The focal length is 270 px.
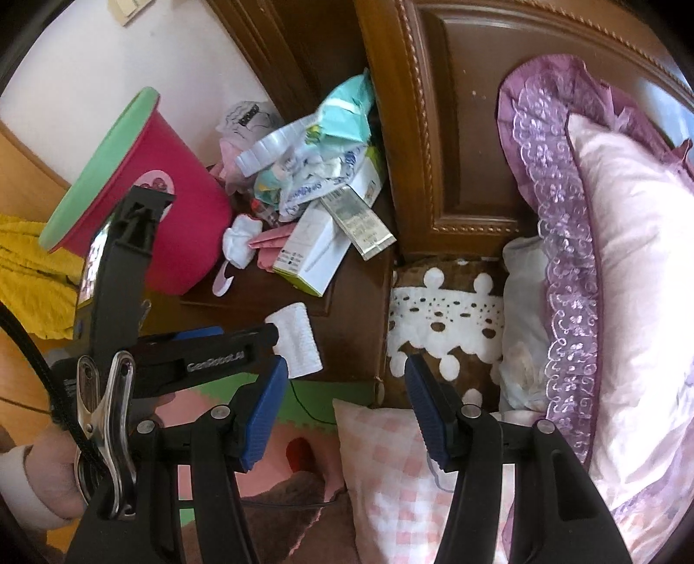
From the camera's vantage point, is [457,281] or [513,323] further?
[457,281]

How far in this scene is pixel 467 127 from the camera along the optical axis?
20.5 cm

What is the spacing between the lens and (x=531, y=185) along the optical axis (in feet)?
0.66

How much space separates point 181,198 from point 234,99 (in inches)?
9.31

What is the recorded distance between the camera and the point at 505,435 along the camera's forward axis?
67 mm

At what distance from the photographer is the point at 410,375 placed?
109 millimetres

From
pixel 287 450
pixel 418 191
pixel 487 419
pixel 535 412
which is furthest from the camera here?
pixel 287 450

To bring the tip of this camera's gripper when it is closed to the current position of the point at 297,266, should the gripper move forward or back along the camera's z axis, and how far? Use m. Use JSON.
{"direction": "forward", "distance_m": 0.140}

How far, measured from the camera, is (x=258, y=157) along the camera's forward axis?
258mm

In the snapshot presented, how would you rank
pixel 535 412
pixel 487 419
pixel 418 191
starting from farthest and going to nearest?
pixel 418 191
pixel 535 412
pixel 487 419

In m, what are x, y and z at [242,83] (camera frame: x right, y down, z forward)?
(-0.173, -0.348, 0.320)

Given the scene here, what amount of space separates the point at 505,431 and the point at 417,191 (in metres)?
0.26

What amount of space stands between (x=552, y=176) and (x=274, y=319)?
331mm

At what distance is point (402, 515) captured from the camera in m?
0.21

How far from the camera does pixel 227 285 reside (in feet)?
1.15

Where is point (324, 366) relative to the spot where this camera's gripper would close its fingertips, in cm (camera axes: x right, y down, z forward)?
(-2.5, 4.6, 16.3)

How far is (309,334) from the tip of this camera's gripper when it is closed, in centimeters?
16.6

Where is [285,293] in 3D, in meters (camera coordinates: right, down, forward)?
(-0.077, 0.001, 0.333)

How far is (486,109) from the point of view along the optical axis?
18.3 centimetres

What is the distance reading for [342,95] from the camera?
0.22 m

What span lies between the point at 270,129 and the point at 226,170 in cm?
9.6

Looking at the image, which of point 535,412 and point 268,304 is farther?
point 268,304

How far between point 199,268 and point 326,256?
199mm

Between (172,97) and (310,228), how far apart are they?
0.42 metres

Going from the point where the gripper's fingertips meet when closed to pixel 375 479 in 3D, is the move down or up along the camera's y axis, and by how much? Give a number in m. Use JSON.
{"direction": "down", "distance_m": 0.158}

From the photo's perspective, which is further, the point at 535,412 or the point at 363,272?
the point at 363,272

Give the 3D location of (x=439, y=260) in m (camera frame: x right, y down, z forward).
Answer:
(0.128, -0.044, 0.352)
